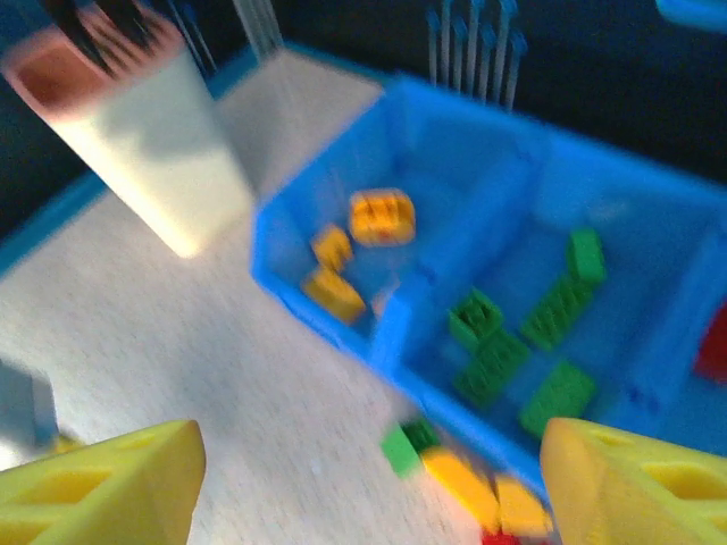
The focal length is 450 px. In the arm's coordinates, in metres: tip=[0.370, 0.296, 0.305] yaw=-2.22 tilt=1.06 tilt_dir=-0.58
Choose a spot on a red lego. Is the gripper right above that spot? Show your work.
Red lego: at (705, 363)
Spot straight below the gripper: (424, 537)
Gap right in the picture ≈ 0.228 m
Gap up in the picture ≈ 0.112 m
Picture right, in the arm's axes = (cos(yaw), sin(yaw)) = (cos(-2.22), sin(-2.22)) = (-0.605, -0.797)
Picture up, in the arm's axes = (-sin(yaw), cos(yaw)) = (0.797, -0.605)
Move = gap right × picture right + gap up × picture up = 0.228 × (-0.605, -0.797) + 0.112 × (0.797, -0.605) = (-0.049, -0.249) m
Target = tip + move = (0.370, 0.296) + (-0.049, -0.249) = (0.321, 0.047) m
Length of the move = √((-0.049)² + (-0.249)²) = 0.254 m
Lined up (within 0.02 m)? 0.254 ≥ 0.02, so no
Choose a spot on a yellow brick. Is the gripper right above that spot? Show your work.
Yellow brick: at (456, 476)
Spot straight below the gripper: (424, 537)
Gap right in the picture ≈ 0.026 m
Gap up in the picture ≈ 0.036 m
Picture right, in the arm's axes = (cos(yaw), sin(yaw)) = (cos(-2.22), sin(-2.22)) = (-0.605, -0.797)
Picture up, in the arm's axes = (-sin(yaw), cos(yaw)) = (0.797, -0.605)
Move = gap right × picture right + gap up × picture up = 0.026 × (-0.605, -0.797) + 0.036 × (0.797, -0.605) = (0.013, -0.043) m
Target = tip + move = (0.370, 0.296) + (0.013, -0.043) = (0.383, 0.253) m
Length of the move = √(0.013² + (-0.043)²) = 0.045 m
Lined up (within 0.02 m)? 0.045 ≥ 0.02, so no
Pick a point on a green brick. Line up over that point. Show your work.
Green brick: at (566, 392)
Spot straight below the gripper: (424, 537)
Gap right in the picture ≈ 0.118 m
Gap up in the picture ≈ 0.094 m
Picture right, in the arm's axes = (cos(yaw), sin(yaw)) = (cos(-2.22), sin(-2.22)) = (-0.605, -0.797)
Picture up, in the arm's axes = (-sin(yaw), cos(yaw)) = (0.797, -0.605)
Move = gap right × picture right + gap up × picture up = 0.118 × (-0.605, -0.797) + 0.094 × (0.797, -0.605) = (0.004, -0.151) m
Target = tip + move = (0.370, 0.296) + (0.004, -0.151) = (0.374, 0.145) m
Length of the move = √(0.004² + (-0.151)²) = 0.151 m
Lined up to begin with (within 0.02 m)? 0.151 ≥ 0.02, so no
